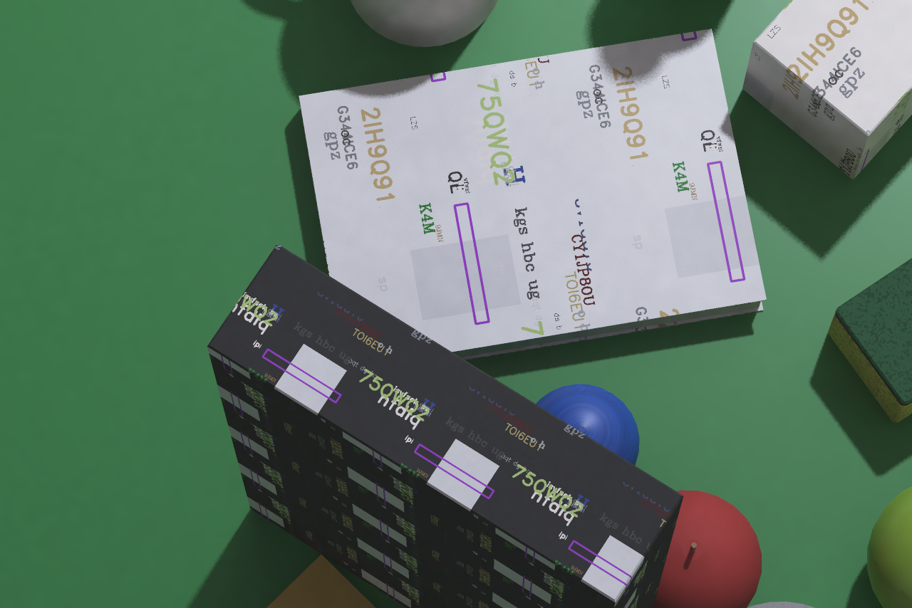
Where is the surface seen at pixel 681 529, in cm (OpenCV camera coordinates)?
(10.5, 10.5, 167.7)

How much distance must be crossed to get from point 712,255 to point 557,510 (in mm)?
356

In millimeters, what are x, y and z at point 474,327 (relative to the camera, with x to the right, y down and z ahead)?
(9, 11, 1747)

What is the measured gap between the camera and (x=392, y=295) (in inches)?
68.95

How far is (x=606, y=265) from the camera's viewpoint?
175.5 centimetres

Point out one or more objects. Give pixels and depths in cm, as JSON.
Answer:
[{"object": "box", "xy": [425, 460], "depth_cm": 143.3}]

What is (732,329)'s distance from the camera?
1.767 m

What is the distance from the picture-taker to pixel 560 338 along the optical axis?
69.31 inches

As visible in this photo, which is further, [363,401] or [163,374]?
[163,374]

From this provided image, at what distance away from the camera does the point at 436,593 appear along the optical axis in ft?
5.393

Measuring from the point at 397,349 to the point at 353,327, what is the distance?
0.020 metres

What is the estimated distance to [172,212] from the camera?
1.784 meters

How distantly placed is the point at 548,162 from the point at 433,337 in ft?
0.345

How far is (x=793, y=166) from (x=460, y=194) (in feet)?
0.549

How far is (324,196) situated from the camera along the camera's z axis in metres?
1.765

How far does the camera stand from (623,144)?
177.2cm

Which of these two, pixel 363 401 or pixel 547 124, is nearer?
pixel 363 401

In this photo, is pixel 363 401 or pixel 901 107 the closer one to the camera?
pixel 363 401
